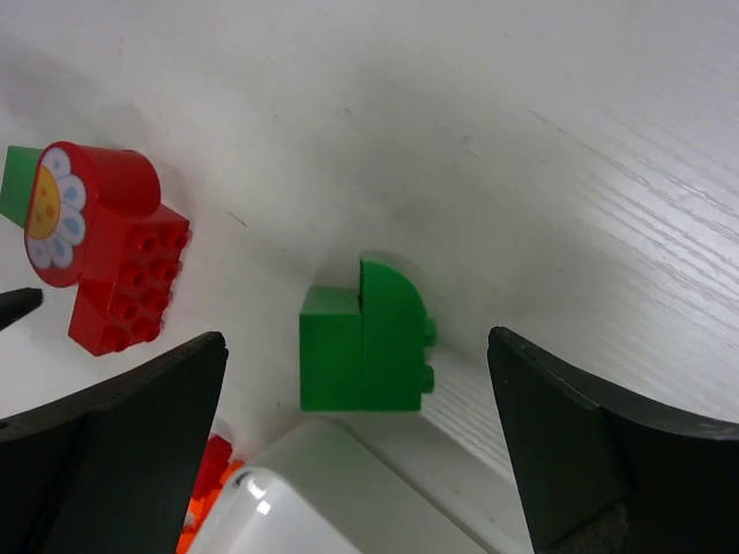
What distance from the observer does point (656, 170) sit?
0.133 meters

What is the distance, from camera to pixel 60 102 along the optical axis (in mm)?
222

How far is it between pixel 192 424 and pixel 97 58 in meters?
0.184

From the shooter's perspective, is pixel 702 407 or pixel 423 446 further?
pixel 423 446

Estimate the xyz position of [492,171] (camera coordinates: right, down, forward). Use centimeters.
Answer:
(4.0, -3.6, 15.1)

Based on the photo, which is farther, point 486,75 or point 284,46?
point 284,46

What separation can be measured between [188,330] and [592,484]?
0.182m

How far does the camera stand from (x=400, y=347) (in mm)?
140

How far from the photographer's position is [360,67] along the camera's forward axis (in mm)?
163

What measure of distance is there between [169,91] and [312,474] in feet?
0.552

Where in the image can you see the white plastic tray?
(289, 502)

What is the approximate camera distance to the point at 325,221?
0.177 meters

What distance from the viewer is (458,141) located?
15.4cm

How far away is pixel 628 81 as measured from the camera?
0.435 feet

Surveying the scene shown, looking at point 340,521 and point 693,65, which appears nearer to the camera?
point 693,65

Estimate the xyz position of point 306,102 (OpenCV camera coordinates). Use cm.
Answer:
(-2.5, -6.8, 17.3)

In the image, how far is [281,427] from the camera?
0.200 meters

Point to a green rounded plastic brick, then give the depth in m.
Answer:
(364, 352), 0.140 m

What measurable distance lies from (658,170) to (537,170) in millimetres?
34
